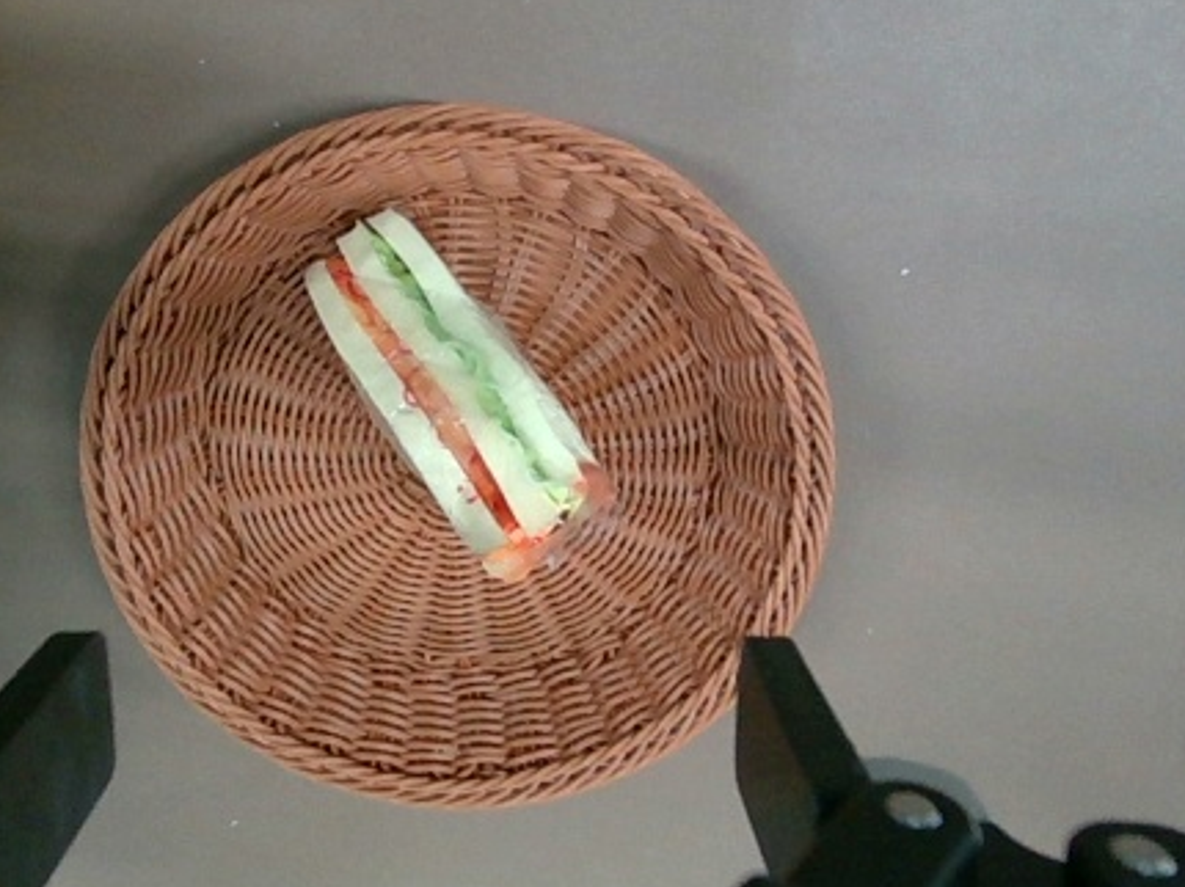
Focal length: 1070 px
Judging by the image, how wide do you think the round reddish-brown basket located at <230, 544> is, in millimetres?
approx. 290 millimetres
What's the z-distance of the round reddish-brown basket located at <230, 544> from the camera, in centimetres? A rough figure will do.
approx. 47 centimetres
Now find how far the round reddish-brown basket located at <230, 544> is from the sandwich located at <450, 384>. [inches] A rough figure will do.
approx. 7 inches
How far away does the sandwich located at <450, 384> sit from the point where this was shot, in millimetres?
approx. 364 millimetres
